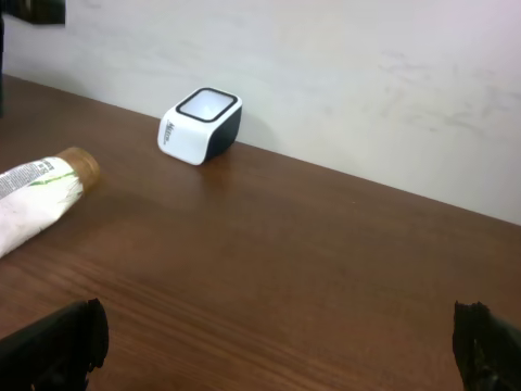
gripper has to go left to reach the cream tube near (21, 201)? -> yes
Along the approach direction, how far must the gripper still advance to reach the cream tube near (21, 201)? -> 20.6 cm
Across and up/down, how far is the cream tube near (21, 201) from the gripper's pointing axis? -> 22.3 cm left; 6.4 cm down
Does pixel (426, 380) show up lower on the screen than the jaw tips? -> yes
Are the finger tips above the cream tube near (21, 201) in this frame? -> no
